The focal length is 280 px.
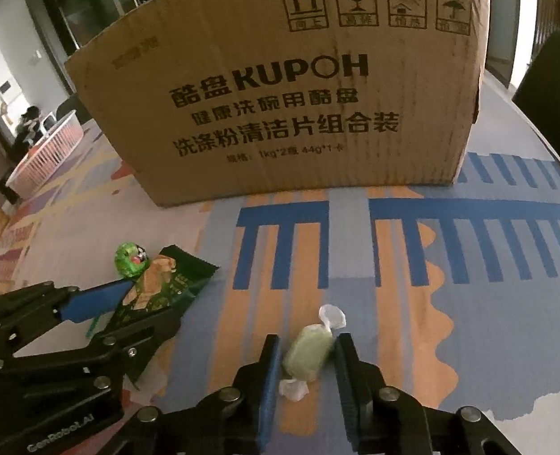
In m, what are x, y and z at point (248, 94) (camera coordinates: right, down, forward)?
(-0.017, -0.069, 0.130)

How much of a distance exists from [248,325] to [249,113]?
0.370 feet

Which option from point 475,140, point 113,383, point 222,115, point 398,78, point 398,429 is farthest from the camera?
point 475,140

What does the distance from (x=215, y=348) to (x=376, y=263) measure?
98 mm

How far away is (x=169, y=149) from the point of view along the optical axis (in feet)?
0.540

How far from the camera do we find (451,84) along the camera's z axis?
4.07 inches

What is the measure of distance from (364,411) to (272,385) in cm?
3.4

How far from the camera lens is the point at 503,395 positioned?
0.256 feet

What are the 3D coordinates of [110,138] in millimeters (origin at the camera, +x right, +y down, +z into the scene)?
(-116, -64, 157)

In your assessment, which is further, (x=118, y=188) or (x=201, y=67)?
(x=118, y=188)

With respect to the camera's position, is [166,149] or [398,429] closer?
[398,429]

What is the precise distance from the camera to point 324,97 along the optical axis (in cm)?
12.7

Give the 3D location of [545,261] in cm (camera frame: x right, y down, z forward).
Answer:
(16.1, 1.3, 10.9)

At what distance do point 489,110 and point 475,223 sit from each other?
179 mm

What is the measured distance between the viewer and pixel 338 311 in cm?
12.5

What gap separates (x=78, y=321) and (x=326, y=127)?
0.182 m

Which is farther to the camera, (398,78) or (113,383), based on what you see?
(398,78)

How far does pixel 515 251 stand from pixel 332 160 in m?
0.126

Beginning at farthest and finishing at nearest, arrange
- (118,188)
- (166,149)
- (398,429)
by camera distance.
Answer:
1. (118,188)
2. (166,149)
3. (398,429)

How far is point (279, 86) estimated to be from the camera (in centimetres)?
12.5

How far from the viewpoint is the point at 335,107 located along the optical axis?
0.428 feet

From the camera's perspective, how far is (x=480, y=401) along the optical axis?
3.18 inches

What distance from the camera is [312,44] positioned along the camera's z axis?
0.104 meters
